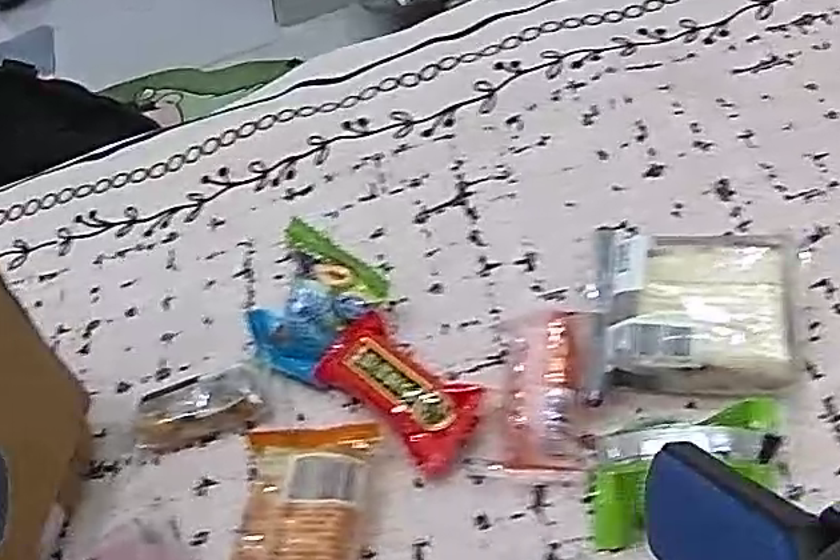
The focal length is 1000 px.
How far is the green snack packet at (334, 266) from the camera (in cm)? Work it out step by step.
Physical size ≈ 4.8 cm
Edges: (286, 236), (388, 301)
Size in the image = √((388 − 286)² + (301 − 236)²) = 121 px
Depth = focal length × physical size ÷ size in the image = 1000 × 4.8 ÷ 121 = 39.7 cm
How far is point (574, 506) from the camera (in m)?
0.30
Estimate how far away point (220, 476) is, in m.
0.36
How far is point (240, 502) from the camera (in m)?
0.35
